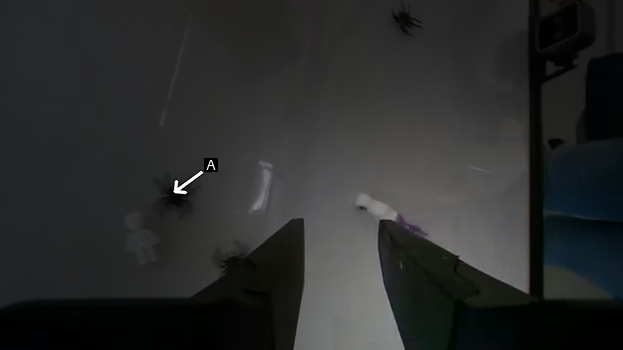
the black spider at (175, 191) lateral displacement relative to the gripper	107 millimetres to the left
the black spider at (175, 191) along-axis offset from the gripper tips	106 millimetres
